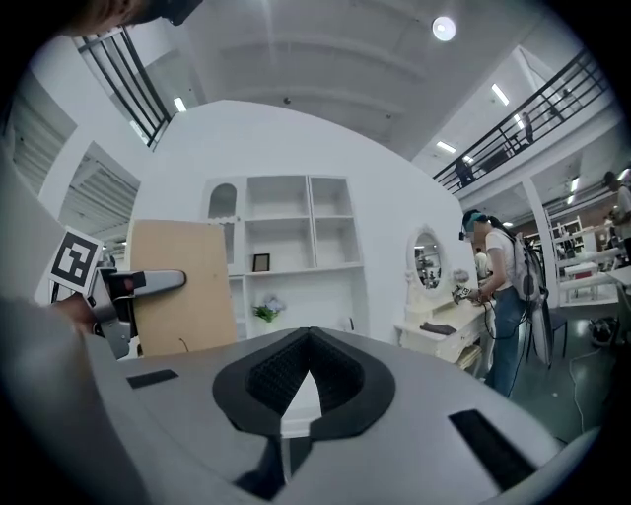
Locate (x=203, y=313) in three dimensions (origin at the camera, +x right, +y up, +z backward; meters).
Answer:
(-0.178, -0.097, -0.194)

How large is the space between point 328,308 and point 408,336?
650 mm

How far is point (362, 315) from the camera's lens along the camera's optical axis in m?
0.90

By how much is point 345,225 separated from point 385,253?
0.43 metres

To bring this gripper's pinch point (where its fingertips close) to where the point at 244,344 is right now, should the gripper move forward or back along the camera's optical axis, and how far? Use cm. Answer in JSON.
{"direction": "back", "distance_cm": 3.1}

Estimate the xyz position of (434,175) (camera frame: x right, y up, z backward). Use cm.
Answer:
(385.5, 251.4, -376.3)

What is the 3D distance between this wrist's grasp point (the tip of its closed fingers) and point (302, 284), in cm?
92.8

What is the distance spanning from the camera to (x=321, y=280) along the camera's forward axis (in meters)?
1.04

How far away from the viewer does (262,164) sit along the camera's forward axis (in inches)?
44.56

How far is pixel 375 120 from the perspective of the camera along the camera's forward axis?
10.680 feet

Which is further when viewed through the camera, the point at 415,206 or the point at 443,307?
the point at 415,206

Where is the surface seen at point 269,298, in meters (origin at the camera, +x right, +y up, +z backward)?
(-0.264, -0.264, -0.808)

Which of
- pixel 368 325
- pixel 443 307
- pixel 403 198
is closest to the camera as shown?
pixel 368 325

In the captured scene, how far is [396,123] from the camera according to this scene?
128.36 inches

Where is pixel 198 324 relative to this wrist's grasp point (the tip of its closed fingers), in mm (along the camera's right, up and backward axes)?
(-176, -59, -77)

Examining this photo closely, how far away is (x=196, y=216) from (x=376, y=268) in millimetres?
1448

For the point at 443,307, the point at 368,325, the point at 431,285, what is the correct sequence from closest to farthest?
the point at 368,325, the point at 443,307, the point at 431,285

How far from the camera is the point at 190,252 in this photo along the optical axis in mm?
200

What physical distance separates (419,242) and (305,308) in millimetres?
1205

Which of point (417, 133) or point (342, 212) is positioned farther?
point (417, 133)

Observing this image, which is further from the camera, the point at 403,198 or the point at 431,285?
the point at 403,198

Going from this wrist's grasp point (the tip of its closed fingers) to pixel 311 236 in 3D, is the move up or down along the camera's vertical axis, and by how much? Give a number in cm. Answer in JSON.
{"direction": "up", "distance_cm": 14.6}

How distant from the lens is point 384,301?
1.07m

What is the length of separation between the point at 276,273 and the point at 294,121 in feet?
5.40

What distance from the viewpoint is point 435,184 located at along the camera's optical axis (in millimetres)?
1538

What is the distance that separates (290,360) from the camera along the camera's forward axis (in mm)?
81

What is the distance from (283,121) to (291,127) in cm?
14.5
